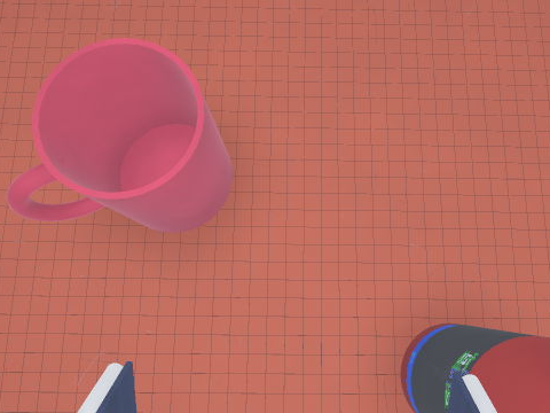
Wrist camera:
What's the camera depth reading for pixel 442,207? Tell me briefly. Looks like 300 millimeters.
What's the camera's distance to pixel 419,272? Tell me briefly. Estimated at 292 millimeters.
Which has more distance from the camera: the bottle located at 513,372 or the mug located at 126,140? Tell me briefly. The mug is more distant.
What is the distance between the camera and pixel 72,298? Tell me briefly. I'd estimate 296 millimeters.
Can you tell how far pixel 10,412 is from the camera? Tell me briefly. Approximately 284 millimeters.
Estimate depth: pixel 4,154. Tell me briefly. 317 millimeters, roughly.
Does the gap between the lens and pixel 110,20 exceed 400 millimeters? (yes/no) No
